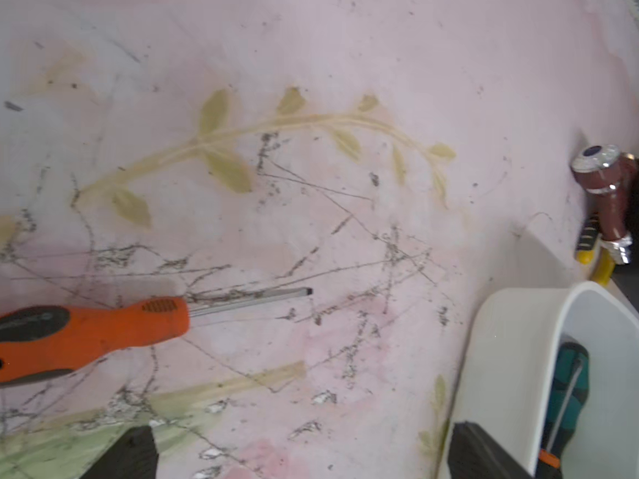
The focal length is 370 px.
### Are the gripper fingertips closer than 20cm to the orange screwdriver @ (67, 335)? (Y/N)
Y

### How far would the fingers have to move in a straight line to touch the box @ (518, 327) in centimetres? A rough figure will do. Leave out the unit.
21

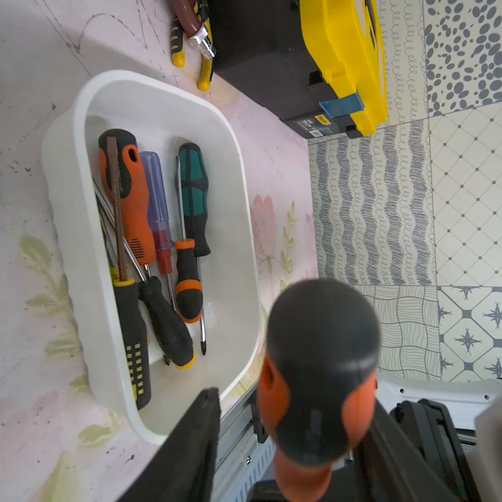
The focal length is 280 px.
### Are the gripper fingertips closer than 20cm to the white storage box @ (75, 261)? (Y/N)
Y

